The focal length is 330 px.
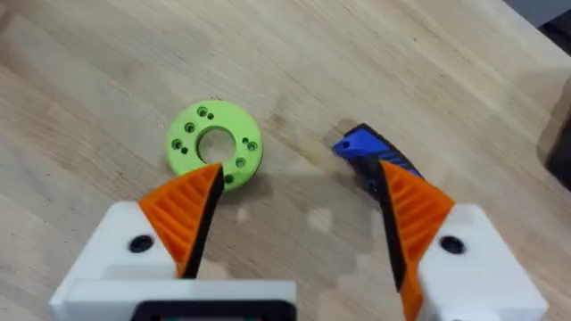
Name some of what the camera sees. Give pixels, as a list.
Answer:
- lime-green ring (214, 146)

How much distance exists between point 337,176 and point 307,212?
0.166ft

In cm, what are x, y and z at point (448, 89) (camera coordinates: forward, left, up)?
(38.4, -18.7, 7.8)

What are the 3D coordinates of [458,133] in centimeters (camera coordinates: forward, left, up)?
(38.0, -19.7, 2.6)

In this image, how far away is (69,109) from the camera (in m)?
0.306

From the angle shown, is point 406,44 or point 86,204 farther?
point 406,44

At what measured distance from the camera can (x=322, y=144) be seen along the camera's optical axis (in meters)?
0.349

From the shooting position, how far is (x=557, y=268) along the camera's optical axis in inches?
15.14

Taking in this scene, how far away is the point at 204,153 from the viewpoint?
0.322m

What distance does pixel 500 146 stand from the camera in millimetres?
389

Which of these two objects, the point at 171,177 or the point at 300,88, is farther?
the point at 300,88

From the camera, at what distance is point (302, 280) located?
330 mm

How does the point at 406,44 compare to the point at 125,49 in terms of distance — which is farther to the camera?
the point at 406,44

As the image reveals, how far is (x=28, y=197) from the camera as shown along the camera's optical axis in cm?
29.3

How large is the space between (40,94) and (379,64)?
344 millimetres

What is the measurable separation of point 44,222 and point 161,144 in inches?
4.80

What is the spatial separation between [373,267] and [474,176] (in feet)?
0.526

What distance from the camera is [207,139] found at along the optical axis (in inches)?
12.74
